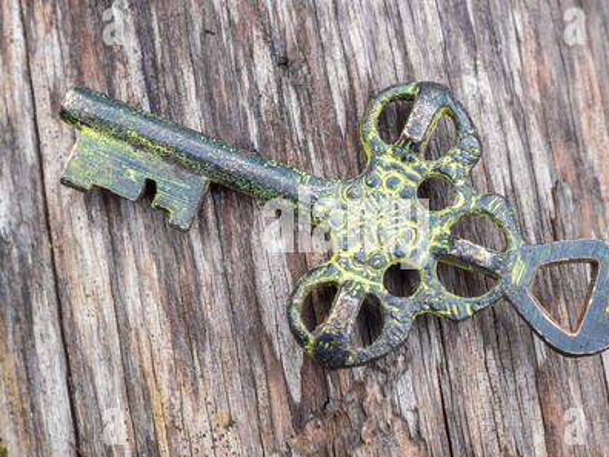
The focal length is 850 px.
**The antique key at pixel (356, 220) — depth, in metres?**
Somewhere near 0.124 metres.

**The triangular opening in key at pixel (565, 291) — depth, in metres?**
Somewhere near 0.139 metres.

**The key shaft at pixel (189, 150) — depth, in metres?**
Somewhere near 0.122 metres.

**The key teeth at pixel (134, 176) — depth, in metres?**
Somewhere near 0.124 metres.

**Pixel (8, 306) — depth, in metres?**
Somewhere near 0.132 metres.

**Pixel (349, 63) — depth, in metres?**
Somewhere near 0.136 metres.

